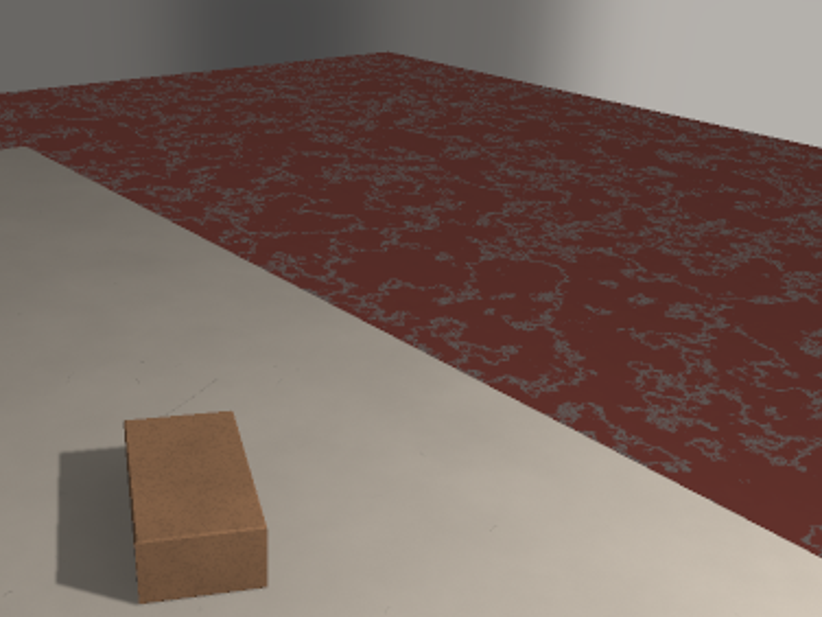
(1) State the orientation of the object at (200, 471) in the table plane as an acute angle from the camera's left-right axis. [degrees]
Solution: approx. 72°
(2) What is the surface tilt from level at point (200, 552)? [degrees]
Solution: approx. 90°
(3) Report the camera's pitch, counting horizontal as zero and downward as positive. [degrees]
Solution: approx. 24°
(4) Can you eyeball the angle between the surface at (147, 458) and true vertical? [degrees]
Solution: approx. 90°
